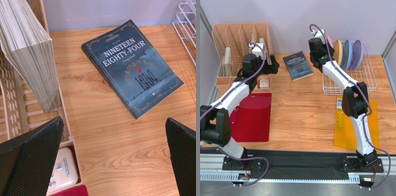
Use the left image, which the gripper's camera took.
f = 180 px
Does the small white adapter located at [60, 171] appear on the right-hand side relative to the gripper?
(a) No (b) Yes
a
